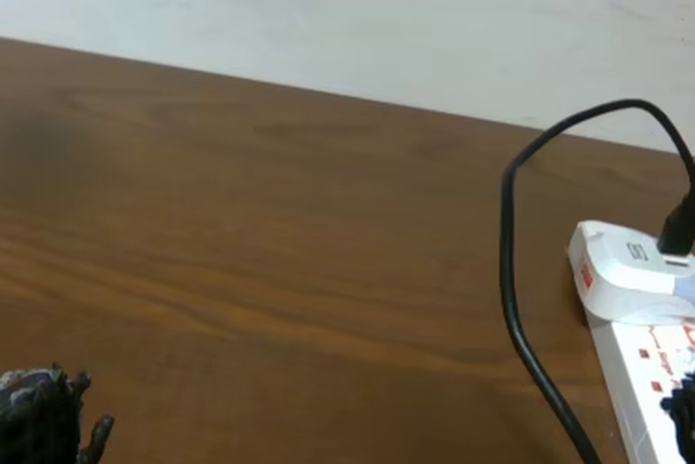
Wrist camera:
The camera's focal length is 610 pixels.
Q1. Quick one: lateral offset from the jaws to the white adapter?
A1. 15.1 centimeters right

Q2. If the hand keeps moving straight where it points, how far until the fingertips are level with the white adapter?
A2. 20.8 centimeters

